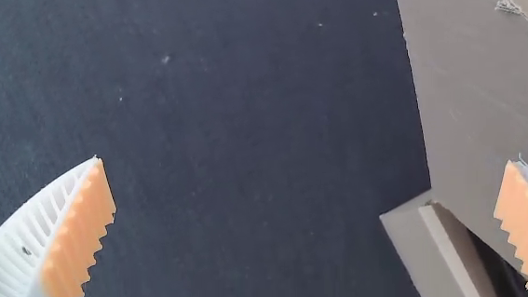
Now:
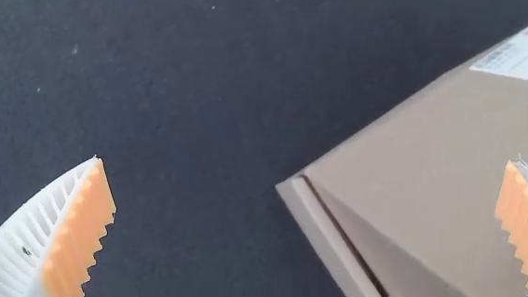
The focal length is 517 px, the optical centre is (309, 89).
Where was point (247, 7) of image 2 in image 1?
[356, 24]
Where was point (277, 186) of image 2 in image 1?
[382, 217]
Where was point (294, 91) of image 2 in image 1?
[403, 115]
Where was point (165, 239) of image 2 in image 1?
[253, 266]
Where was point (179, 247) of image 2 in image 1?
[268, 274]
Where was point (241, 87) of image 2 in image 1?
[348, 107]
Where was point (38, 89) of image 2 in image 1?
[120, 98]
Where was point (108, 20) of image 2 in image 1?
[203, 26]
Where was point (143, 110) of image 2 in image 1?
[240, 126]
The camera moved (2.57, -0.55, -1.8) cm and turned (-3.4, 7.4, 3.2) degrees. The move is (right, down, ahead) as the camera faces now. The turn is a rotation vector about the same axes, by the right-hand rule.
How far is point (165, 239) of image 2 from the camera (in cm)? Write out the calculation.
In image 1: (253, 266)
Lens distortion: too large to triangulate
Depth ≈ 28.3 cm
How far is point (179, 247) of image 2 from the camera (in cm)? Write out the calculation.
In image 1: (268, 274)
Lens distortion: too large to triangulate
Depth ≈ 28.3 cm
